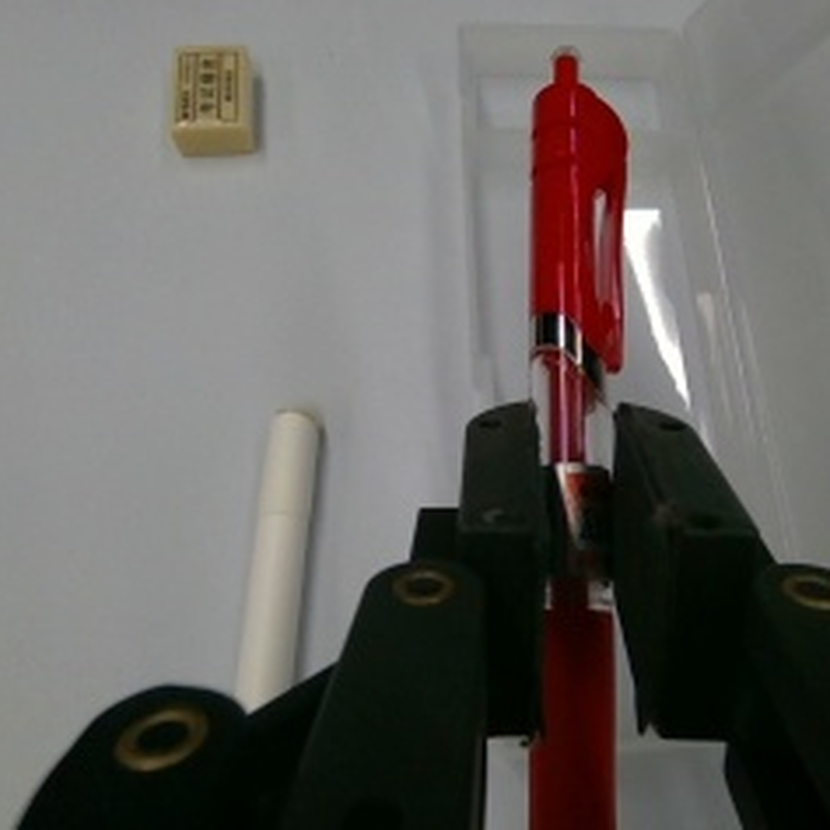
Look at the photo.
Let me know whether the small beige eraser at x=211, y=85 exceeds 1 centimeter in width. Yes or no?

yes

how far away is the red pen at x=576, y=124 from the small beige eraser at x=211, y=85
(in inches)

7 inches

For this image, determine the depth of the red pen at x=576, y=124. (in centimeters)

11 centimeters

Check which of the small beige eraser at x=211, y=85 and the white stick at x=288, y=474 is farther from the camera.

the small beige eraser

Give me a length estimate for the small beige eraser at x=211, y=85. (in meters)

0.03 meters

